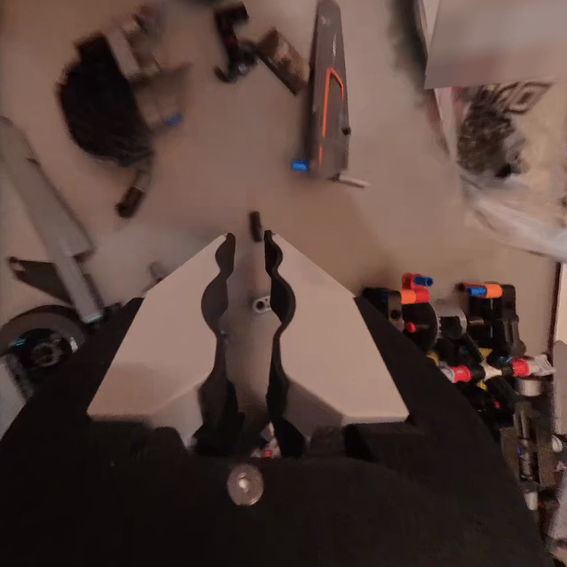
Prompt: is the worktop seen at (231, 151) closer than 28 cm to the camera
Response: Yes

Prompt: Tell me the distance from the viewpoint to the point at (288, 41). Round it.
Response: 16 cm

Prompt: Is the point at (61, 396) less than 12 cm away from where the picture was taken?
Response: Yes

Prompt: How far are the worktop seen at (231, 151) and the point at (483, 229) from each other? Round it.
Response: 16 cm

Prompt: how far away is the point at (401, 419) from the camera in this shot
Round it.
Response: 7 cm

